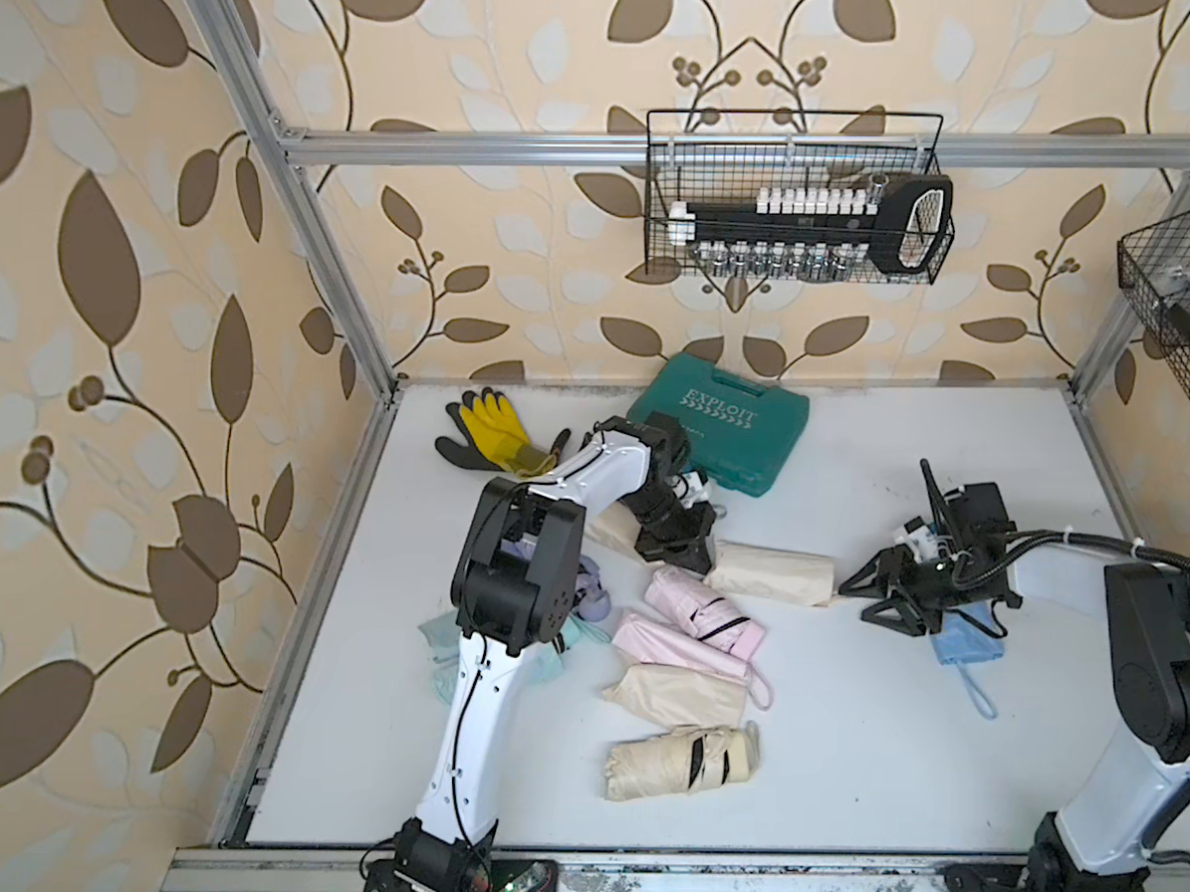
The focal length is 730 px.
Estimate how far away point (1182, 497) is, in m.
1.02
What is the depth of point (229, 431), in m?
0.88
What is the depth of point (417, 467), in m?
1.12
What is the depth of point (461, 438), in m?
1.14
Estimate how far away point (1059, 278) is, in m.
1.10
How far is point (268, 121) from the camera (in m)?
0.90
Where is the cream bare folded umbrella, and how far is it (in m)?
(684, 758), 0.805 m
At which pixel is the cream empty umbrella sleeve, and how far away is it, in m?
(679, 690), 0.882 m
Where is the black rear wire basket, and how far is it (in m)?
(760, 196), 0.825 m
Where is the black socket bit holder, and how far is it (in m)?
(907, 223), 0.852 m
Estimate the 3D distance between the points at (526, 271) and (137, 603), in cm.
64.0
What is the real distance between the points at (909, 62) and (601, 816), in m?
0.94
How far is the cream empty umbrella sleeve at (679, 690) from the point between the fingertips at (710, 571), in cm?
18.0
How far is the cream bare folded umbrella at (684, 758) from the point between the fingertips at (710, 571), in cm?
26.8
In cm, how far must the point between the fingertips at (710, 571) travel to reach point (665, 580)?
8.6
